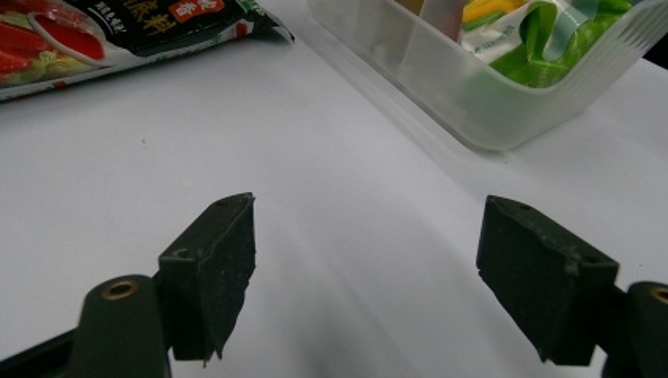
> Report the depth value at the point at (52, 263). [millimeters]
137mm.
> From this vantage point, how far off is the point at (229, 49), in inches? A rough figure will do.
10in.
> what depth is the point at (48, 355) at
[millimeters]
57mm.
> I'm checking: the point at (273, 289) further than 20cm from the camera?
No.
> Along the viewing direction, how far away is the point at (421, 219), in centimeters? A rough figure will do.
17cm.
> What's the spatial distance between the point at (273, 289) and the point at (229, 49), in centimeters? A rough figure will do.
19cm.
